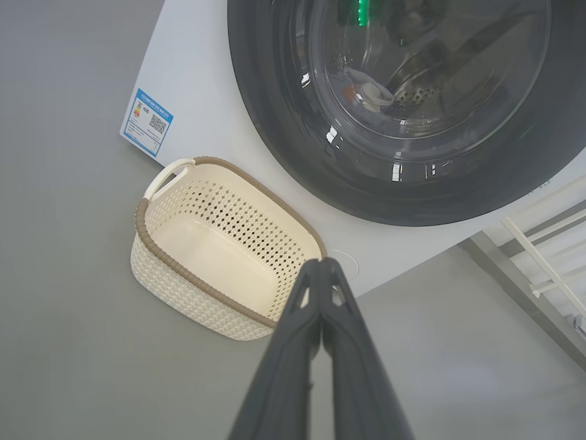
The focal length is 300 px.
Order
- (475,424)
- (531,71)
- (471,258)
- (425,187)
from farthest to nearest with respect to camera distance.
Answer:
(471,258) → (475,424) → (425,187) → (531,71)

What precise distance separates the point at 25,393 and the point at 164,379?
14.4 centimetres

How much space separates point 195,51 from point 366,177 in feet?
0.982

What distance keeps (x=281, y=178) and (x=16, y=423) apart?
432 millimetres

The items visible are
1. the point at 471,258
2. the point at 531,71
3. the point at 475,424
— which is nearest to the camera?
the point at 531,71

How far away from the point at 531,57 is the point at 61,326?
649 millimetres

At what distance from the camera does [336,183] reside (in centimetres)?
44.9

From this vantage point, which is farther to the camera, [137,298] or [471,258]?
[471,258]

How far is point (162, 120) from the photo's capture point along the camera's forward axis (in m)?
0.515

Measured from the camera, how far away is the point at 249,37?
369mm

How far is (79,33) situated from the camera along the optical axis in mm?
659

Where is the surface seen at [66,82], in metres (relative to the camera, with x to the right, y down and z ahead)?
(-0.412, -0.252, 0.579)

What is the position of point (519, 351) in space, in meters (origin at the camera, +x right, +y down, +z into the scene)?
(0.941, 0.549, 1.138)

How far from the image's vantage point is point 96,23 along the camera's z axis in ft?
2.318

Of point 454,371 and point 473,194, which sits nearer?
point 473,194

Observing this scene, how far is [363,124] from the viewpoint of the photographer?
450 mm

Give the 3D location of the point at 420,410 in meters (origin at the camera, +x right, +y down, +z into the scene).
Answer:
(0.286, 0.430, 0.648)

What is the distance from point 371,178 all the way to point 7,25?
2.338ft

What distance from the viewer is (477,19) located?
322 millimetres

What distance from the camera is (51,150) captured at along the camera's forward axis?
502mm

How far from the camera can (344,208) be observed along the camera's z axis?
472mm

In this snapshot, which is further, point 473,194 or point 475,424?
point 475,424

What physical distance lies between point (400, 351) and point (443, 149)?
0.526 metres
